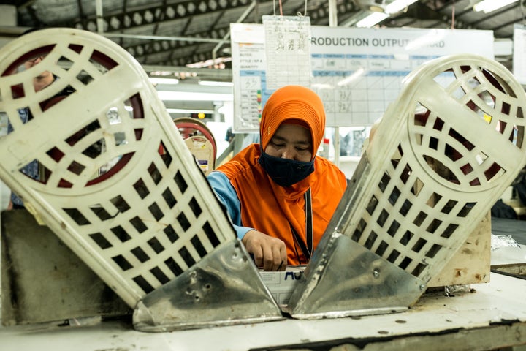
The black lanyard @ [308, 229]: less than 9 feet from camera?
yes
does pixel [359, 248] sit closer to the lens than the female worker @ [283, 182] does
yes
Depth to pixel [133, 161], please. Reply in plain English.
Pixel [133, 161] sits 4.4 feet from the camera.
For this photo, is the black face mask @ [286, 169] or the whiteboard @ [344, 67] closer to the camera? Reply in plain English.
The nearer to the camera, of the black face mask @ [286, 169] and the whiteboard @ [344, 67], is the black face mask.
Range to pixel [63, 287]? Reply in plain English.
The distance from the camera to pixel [63, 287] is 4.6 feet.
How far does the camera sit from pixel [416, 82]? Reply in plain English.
The distance from the camera to pixel [416, 82] comes out to 4.7 feet.
